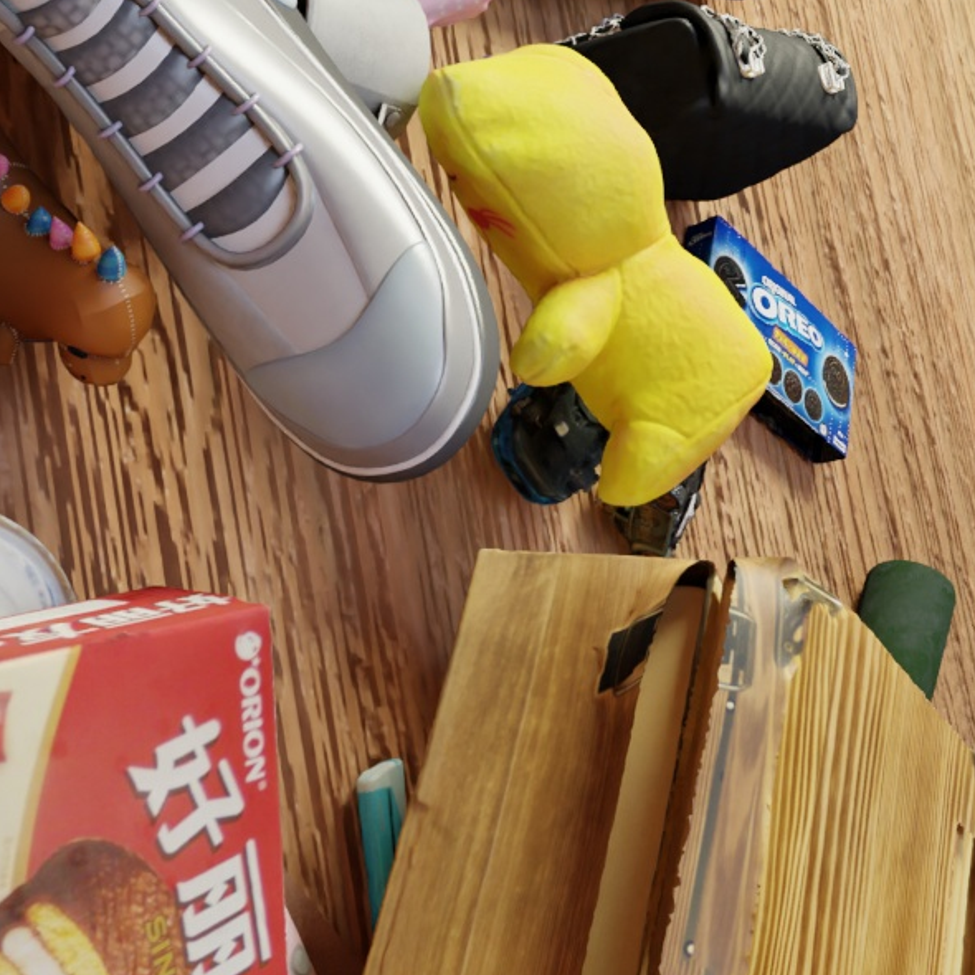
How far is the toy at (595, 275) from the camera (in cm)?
63.1
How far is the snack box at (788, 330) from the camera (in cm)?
87.7
